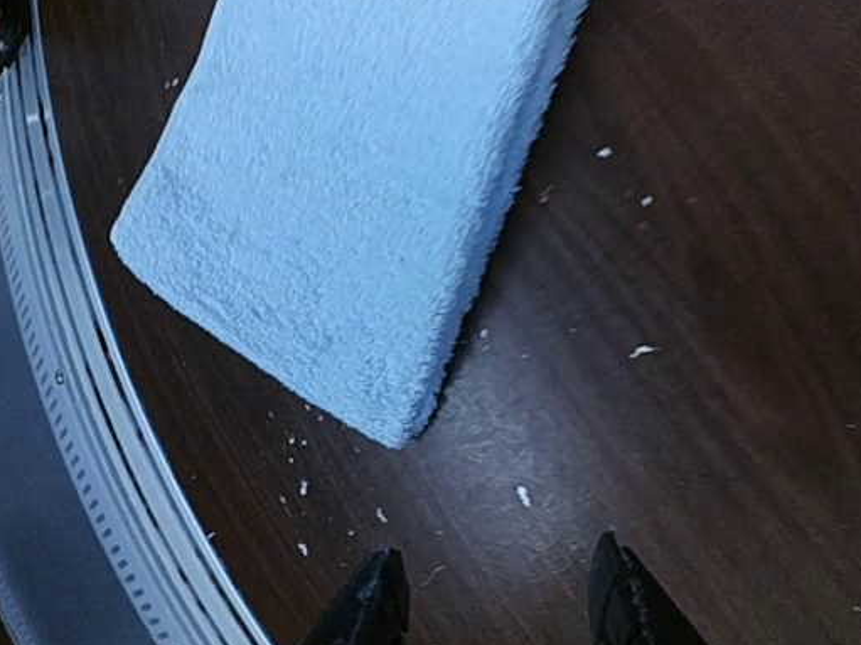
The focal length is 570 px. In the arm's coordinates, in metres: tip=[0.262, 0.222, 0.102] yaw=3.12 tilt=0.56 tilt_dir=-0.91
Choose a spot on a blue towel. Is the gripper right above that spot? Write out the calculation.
Blue towel: pixel (319, 202)
Spot straight below the gripper: (609, 432)
Gap right in the picture ≈ -0.110 m
Gap up in the picture ≈ 0.085 m
Picture right, in the arm's axes = (cos(yaw), sin(yaw)) = (cos(3.12), sin(3.12)) = (-1.000, 0.022)
Picture up, in the arm's axes = (-sin(yaw), cos(yaw)) = (-0.022, -1.000)
Move = gap right * picture right + gap up * picture up = -0.110 * (-1.000, 0.022) + 0.085 * (-0.022, -1.000) = (0.108, -0.087) m
Target = tip + move = (0.262, 0.222) + (0.108, -0.087) = (0.370, 0.135) m
Distance to move = sqrt(0.108^2 + (-0.087)^2) = 0.139 m
Lined up (within 0.02 m)? 0.139 >= 0.02, so no
